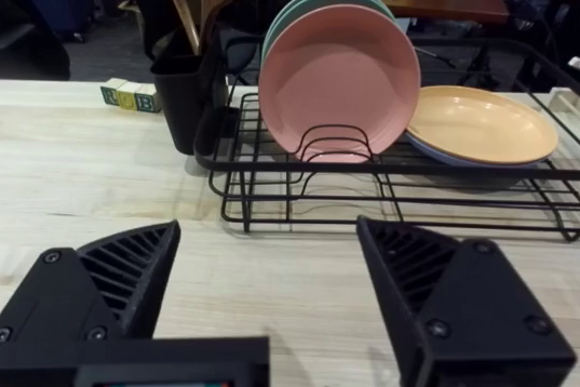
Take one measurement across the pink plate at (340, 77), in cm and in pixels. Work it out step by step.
Physical size: about 17.4 cm
Edges: (259, 83), (419, 83)
Size in pixels = 419 - 259 = 160 px
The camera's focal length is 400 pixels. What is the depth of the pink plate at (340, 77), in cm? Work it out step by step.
Depth = focal length * physical size / size in pixels = 400 * 17.4 / 160 = 43.5 cm
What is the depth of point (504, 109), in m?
0.50
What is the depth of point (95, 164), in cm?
48.4
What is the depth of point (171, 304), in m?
0.33
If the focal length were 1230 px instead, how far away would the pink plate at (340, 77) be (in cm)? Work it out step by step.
Depth = focal length * physical size / size in pixels = 1230 * 17.4 / 160 = 133.8 cm
